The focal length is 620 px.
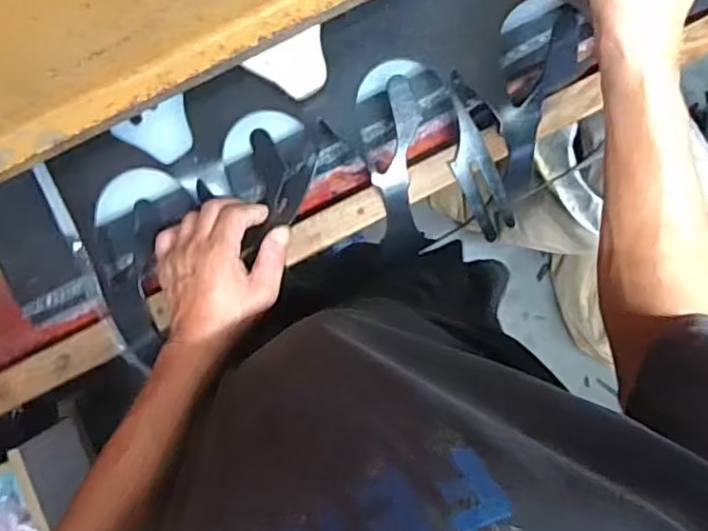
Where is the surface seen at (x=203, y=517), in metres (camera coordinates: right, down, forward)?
(-0.079, 0.132, 0.329)

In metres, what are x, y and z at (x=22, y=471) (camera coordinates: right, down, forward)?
(-0.422, 0.262, 0.794)

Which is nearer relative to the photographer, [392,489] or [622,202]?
[392,489]

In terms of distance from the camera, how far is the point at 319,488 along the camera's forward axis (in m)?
0.305

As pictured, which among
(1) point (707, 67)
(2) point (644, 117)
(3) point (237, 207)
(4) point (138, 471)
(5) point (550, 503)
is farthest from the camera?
(1) point (707, 67)

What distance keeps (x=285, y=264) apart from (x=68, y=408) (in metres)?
1.035

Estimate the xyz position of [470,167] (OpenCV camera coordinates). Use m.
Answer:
(0.110, -0.093, 0.591)

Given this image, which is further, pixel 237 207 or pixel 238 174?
pixel 238 174

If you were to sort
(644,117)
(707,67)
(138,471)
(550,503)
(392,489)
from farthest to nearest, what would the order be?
(707,67), (138,471), (644,117), (392,489), (550,503)

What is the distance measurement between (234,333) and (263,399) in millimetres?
119

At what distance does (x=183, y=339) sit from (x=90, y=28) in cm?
24.2

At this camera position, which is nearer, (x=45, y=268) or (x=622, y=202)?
(x=622, y=202)

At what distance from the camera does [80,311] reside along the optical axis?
593 millimetres

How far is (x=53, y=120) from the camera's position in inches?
20.44

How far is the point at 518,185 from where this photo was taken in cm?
61.4

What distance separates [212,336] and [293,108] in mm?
218

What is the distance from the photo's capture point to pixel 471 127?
0.583 m

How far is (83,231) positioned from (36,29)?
20.7cm

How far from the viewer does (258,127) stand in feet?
1.859

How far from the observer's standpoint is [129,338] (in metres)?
0.590

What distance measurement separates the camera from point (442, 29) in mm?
586

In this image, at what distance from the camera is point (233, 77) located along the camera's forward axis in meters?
0.556

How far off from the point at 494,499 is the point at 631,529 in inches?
2.01
